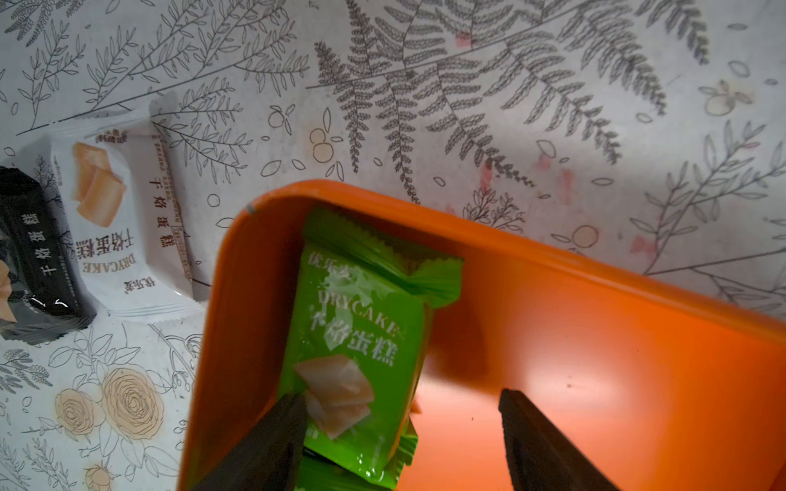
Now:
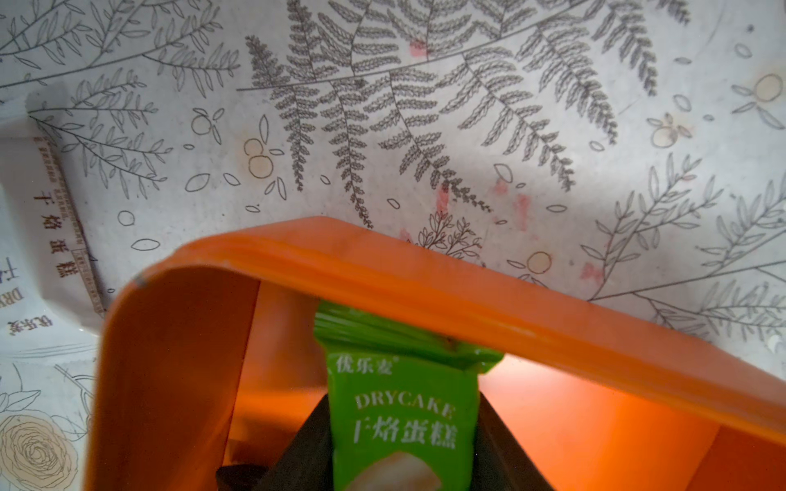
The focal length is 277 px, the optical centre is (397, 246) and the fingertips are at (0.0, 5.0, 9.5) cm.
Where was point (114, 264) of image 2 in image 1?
[202, 240]
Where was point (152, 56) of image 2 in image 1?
[241, 65]
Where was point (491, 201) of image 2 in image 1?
[534, 176]
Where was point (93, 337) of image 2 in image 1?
[183, 298]
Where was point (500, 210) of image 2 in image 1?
[543, 185]
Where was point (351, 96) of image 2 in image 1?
[402, 86]
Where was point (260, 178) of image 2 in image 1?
[322, 162]
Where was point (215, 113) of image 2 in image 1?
[287, 109]
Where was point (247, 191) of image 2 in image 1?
[310, 174]
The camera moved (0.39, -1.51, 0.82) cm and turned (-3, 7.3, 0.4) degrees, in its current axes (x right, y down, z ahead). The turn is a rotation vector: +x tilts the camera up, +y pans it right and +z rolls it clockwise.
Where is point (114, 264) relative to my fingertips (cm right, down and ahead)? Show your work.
In image 1: (202, 240)
Lens distortion: small
With the camera's turn undone = (202, 240) rotated by (3, -7.3, -0.4) degrees = (143, 226)
Disparity in y = 226 - 264 = -38 px
Pixels from centre = 226 - 246 = -20 px
Depth = (focal length * move down - pixels from centre * move ahead) / disparity = (277 * (-1.51) - (-20) * 0.82) / (-38) = (-418.27 - (-16.4)) / (-38) = -401.87 / (-38) = 10.6 cm
Right of the camera = (x - centre x) * depth / focal length = (114 - 397) * 10.6 / 277 = -10.8 cm
Down from the camera = (y - centre y) * depth / focal length = (264 - 246) * 10.6 / 277 = 0.7 cm
Offset = (right, down, depth) - fingertips = (-10.8, 0.7, 10.6) - (0.0, 5.0, 9.5) = (-10.8, -4.3, 1.1) cm
Between the fingers? no
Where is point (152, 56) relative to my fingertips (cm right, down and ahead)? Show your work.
In image 1: (241, 65)
Lens distortion: small
With the camera's turn undone = (241, 65) rotated by (3, -7.3, -0.4) degrees = (182, 27)
Disparity in x = 182 - 152 = 30 px
Pixels from centre = 182 - 397 = -215 px
Depth = (focal length * move right - pixels from centre * move ahead) / disparity = (277 * 0.39 - (-215) * 0.82) / 30 = (108.03 - (-176.3)) / 30 = 284.33 / 30 = 9.5 cm
Right of the camera: about -8.4 cm
Down from the camera: about -6.1 cm
Offset = (right, down, depth) - fingertips = (-8.4, -6.1, 9.5) - (0.0, 5.0, 9.5) = (-8.4, -11.1, 0.0) cm
Between the fingers? no
